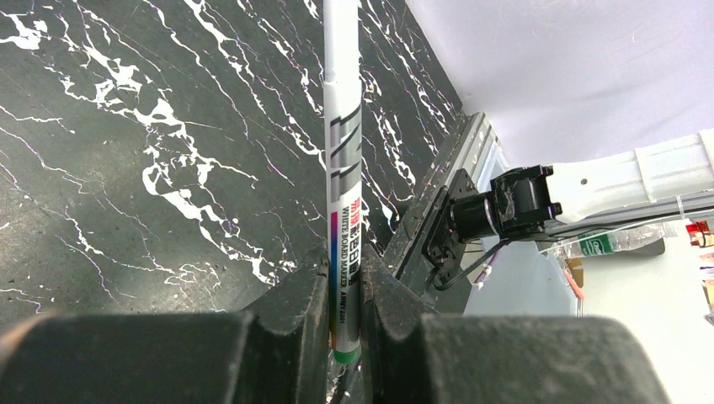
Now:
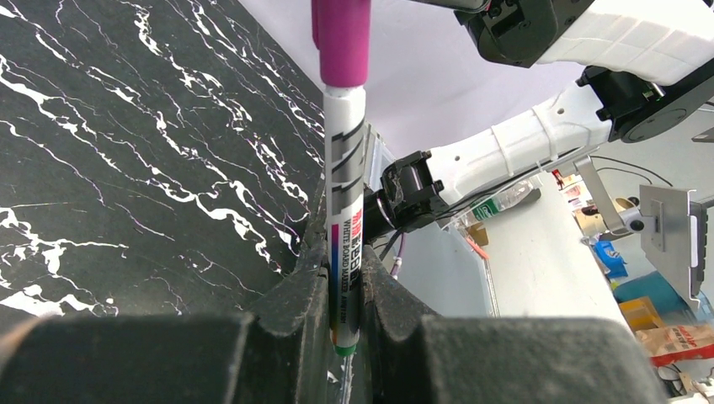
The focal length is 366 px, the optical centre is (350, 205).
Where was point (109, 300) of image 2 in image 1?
[235, 220]
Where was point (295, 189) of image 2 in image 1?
[406, 170]
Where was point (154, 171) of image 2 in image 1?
[291, 120]
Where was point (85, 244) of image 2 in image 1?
[227, 167]
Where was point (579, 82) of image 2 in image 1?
out of view
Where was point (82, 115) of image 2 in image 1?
[247, 58]
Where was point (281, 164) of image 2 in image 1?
[398, 143]
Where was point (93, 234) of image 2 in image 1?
[235, 161]
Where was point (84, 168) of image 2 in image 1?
[239, 104]
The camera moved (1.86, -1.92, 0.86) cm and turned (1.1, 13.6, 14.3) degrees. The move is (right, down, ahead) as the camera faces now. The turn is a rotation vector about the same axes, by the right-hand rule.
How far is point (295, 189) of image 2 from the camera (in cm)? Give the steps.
In image 1: (406, 170)
Lens distortion: small
Without the rotation = (406, 170) rotated by (-1.1, -13.6, -14.3) degrees = (310, 175)
Disparity in x = 310 - 295 = 15 px
Pixels from centre = 310 - 350 = -40 px
Depth = (focal length * move right - pixels from centre * move ahead) / disparity = (366 * 1.86 - (-40) * 0.86) / 15 = (680.76 - (-34.4)) / 15 = 715.16 / 15 = 47.7 cm
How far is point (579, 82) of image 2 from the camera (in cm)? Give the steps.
In image 1: out of view, so can't triangulate
Depth: about 39.2 cm
